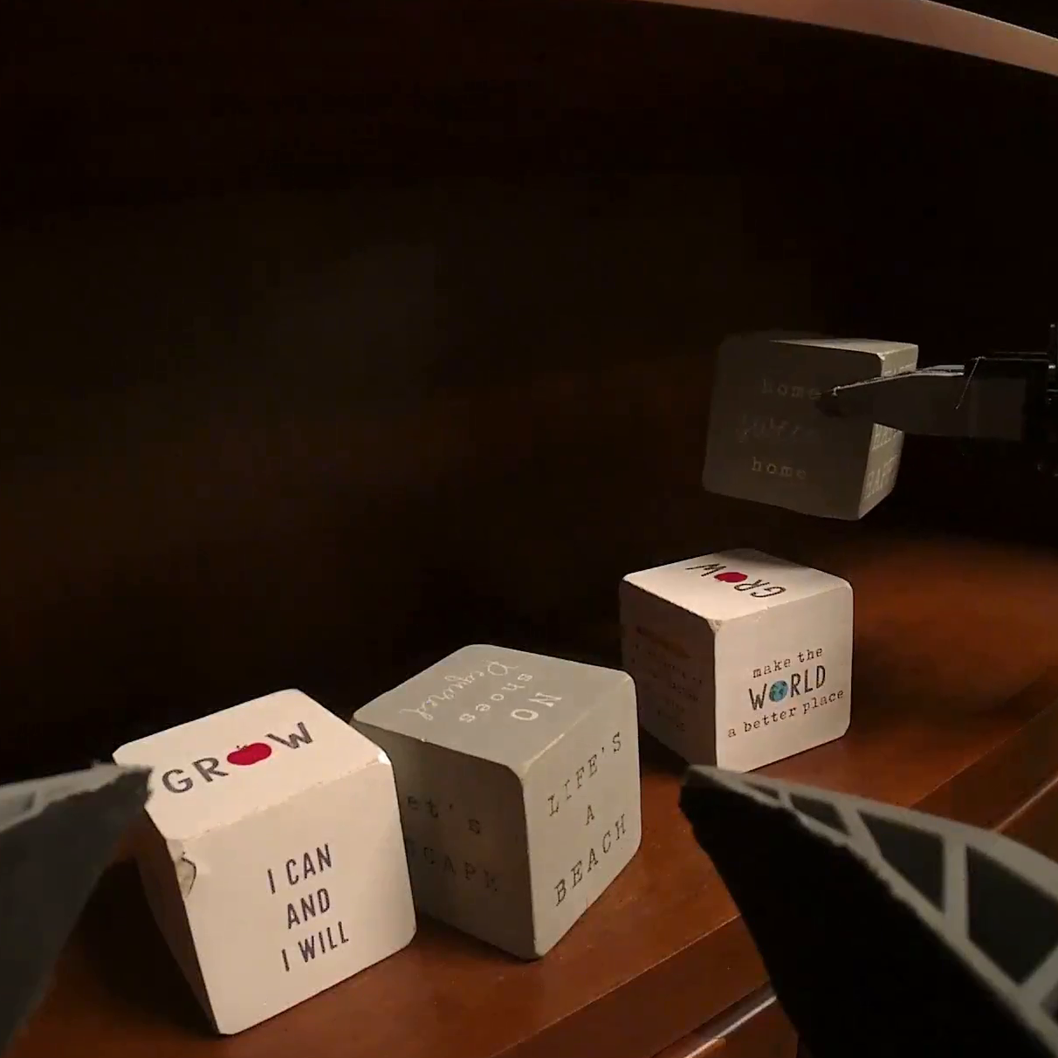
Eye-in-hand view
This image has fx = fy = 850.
The real width of the cube at column 509, row 749 is roughly 3.5 inches.
